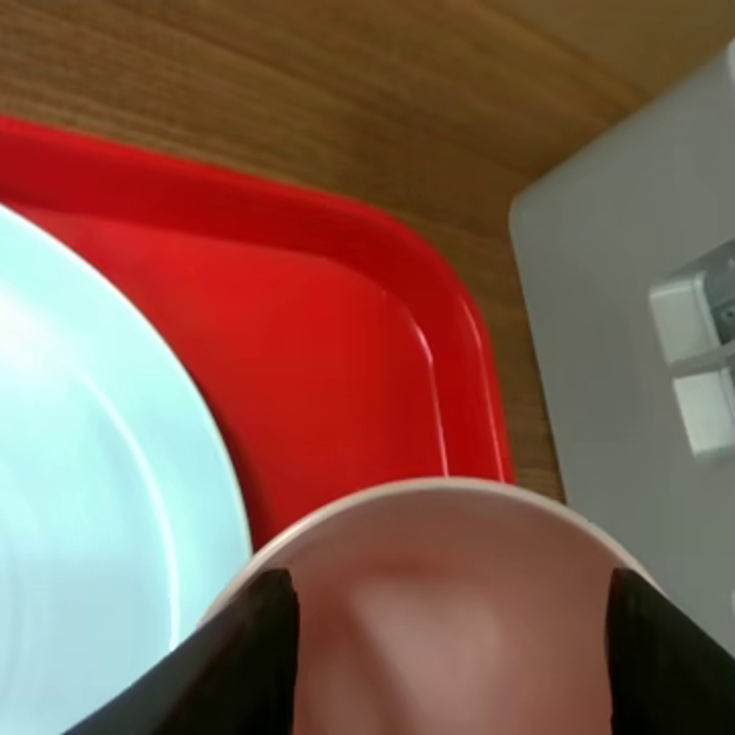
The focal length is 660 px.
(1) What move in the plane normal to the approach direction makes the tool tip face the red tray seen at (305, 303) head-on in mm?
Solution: 45 left, 3 up
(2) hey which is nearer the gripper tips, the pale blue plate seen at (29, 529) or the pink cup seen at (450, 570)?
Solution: pink cup
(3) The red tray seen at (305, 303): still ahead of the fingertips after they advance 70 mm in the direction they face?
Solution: yes
